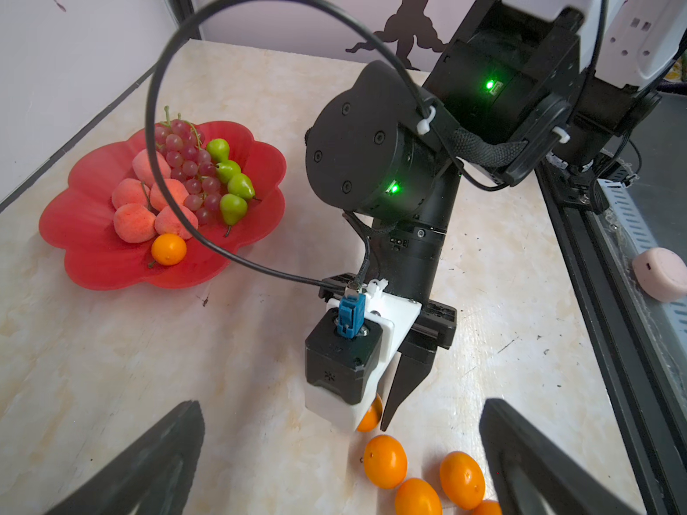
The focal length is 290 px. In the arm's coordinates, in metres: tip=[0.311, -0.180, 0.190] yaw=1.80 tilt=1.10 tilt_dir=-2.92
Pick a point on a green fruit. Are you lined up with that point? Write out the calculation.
Green fruit: pixel (227, 169)
Spot straight below the gripper: (336, 458)
Gap right in the picture ≈ -0.137 m
Gap up in the picture ≈ 0.288 m
Picture right, in the arm's axes = (cos(yaw), sin(yaw)) = (cos(1.80), sin(1.80)) = (-0.227, 0.974)
Picture up, in the arm's axes = (-sin(yaw), cos(yaw)) = (-0.974, -0.227)
Move = gap right × picture right + gap up × picture up = -0.137 × (-0.227, 0.974) + 0.288 × (-0.974, -0.227) = (-0.249, -0.199) m
Goal = tip + move = (0.311, -0.180) + (-0.249, -0.199) = (0.062, -0.379) m
Distance to move = √((-0.249)² + (-0.199)²) = 0.319 m
Lined up (within 0.02 m)? 0.319 ≥ 0.02, so no
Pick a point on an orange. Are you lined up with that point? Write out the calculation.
Orange: pixel (385, 461)
Spot straight below the gripper: (336, 458)
Gap right in the picture ≈ 0.037 m
Gap up in the picture ≈ -0.004 m
Picture right, in the arm's axes = (cos(yaw), sin(yaw)) = (cos(1.80), sin(1.80)) = (-0.227, 0.974)
Picture up, in the arm's axes = (-sin(yaw), cos(yaw)) = (-0.974, -0.227)
Move = gap right × picture right + gap up × picture up = 0.037 × (-0.227, 0.974) + (-0.004) × (-0.974, -0.227) = (-0.005, 0.037) m
Goal = tip + move = (0.311, -0.180) + (-0.005, 0.037) = (0.306, -0.143) m
Distance to move = √((-0.005)² + 0.037²) = 0.037 m
Lined up (within 0.02 m)? 0.037 ≥ 0.02, so no
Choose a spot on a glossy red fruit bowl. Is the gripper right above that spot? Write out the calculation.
Glossy red fruit bowl: pixel (108, 264)
Spot straight below the gripper: (336, 458)
Gap right in the picture ≈ -0.232 m
Gap up in the picture ≈ 0.155 m
Picture right, in the arm's axes = (cos(yaw), sin(yaw)) = (cos(1.80), sin(1.80)) = (-0.227, 0.974)
Picture up, in the arm's axes = (-sin(yaw), cos(yaw)) = (-0.974, -0.227)
Move = gap right × picture right + gap up × picture up = -0.232 × (-0.227, 0.974) + 0.155 × (-0.974, -0.227) = (-0.098, -0.261) m
Goal = tip + move = (0.311, -0.180) + (-0.098, -0.261) = (0.213, -0.441) m
Distance to move = √((-0.098)² + (-0.261)²) = 0.279 m
Lined up (within 0.02 m)? 0.279 ≥ 0.02, so no
